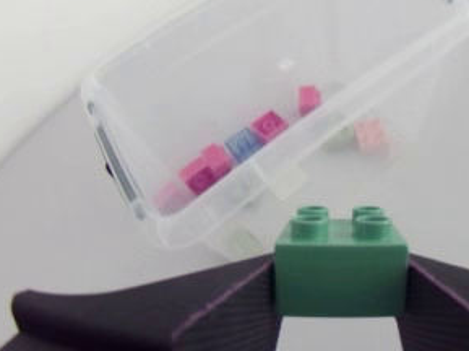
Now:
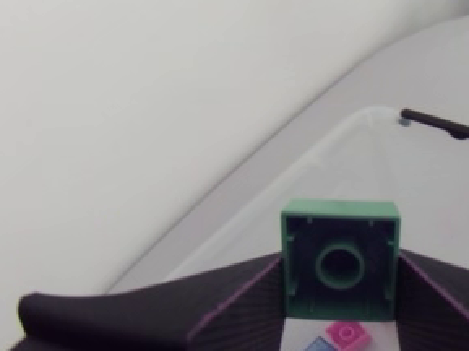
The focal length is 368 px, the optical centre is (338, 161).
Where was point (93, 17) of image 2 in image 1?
out of view
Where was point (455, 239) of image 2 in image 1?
[375, 60]
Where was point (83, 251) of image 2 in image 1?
[56, 57]
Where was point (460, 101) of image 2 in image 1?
out of view
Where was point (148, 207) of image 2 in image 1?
[121, 23]
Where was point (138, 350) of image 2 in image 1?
on the gripper
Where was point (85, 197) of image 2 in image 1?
[68, 7]
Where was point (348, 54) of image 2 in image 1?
out of view
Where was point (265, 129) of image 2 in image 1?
out of view
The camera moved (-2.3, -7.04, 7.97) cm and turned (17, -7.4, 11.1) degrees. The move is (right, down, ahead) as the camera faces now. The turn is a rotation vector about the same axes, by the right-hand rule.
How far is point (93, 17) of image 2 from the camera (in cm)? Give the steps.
In image 1: out of view, so can't triangulate
Depth: about 37.6 cm
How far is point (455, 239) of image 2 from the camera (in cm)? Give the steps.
In image 1: (375, 60)
Lens distortion: too large to triangulate
Depth: about 30.1 cm
